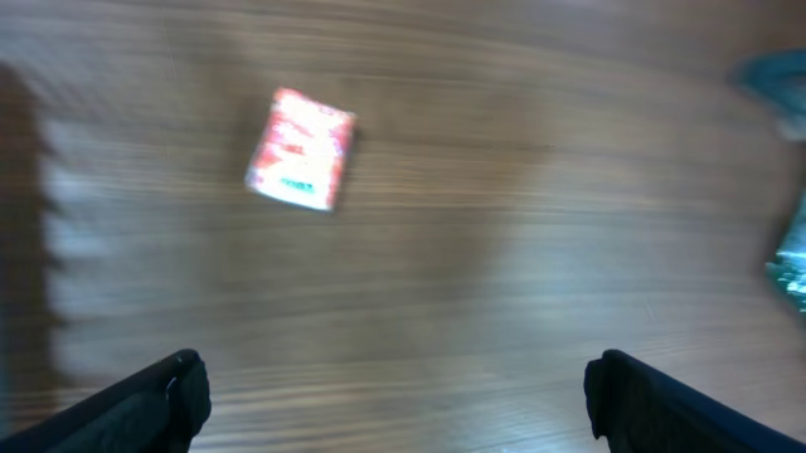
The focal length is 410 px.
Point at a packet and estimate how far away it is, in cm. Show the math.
Position in the image: (300, 150)
Edge pixels: (287, 201), (320, 104)
Apparent size = √((320 - 287)² + (201 - 104)²) = 102 px
Real size ≈ 7.2 cm
Depth = focal length × real size / apparent size = 410 × 7.2 / 102 = 28.9 cm
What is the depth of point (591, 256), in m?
0.384
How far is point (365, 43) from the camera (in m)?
0.331
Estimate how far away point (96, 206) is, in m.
0.265
